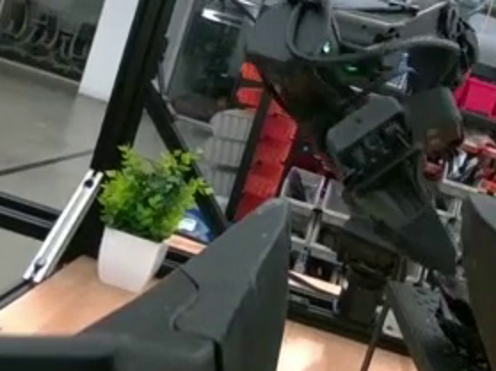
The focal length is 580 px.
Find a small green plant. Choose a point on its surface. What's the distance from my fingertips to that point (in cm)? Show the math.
Where the fingertips would meet: pixel (371, 218), depth: about 10.9 cm
Small green plant: pixel (148, 194), depth: about 65.2 cm
Ahead = object depth - fingertip depth = 65.2 - 10.9 = 54.3 cm
Right of the fingertips: about -19.9 cm
Down from the fingertips: about 6.5 cm
Distance = sqrt(ahead^2 + right^2 + down^2) = sqrt(54.3^2 + (-19.9)^2 + 6.5^2) = 58.2 cm
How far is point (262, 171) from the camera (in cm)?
269.4
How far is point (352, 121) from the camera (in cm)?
41.9
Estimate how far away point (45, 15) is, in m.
4.87
